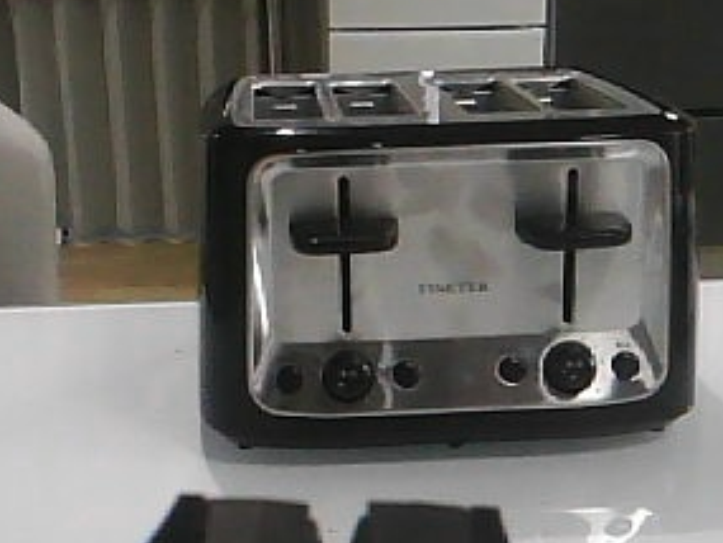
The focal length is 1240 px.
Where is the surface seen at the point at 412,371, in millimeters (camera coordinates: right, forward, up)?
(26, 635, -51)

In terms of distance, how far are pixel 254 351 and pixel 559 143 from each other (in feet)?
0.606

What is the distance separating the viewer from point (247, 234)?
2.033 ft

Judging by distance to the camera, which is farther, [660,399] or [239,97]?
[239,97]

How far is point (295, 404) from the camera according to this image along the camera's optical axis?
2.076 ft

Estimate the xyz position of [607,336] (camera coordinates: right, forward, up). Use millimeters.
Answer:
(126, 640, -33)

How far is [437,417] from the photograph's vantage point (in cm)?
63.5

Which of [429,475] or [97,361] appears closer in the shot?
[429,475]

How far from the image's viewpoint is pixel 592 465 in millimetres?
634

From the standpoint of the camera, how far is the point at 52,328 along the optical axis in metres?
0.873

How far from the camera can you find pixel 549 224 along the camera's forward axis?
625 mm

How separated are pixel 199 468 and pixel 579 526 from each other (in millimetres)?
198

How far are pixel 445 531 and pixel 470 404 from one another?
20.81 inches

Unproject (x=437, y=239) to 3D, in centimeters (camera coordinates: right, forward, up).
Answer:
(3.8, 62.4, 1.6)

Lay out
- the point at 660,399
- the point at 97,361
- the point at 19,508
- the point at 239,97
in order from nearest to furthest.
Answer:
the point at 19,508, the point at 660,399, the point at 239,97, the point at 97,361

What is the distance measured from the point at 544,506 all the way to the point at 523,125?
186mm

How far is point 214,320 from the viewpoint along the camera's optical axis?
2.087 ft

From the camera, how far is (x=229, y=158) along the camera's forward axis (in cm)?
61.5

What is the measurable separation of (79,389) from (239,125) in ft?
0.749

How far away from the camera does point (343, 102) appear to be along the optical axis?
723 mm

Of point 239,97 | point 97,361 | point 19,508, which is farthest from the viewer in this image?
point 97,361

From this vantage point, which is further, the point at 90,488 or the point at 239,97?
the point at 239,97

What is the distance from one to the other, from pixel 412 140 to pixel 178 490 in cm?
20.8
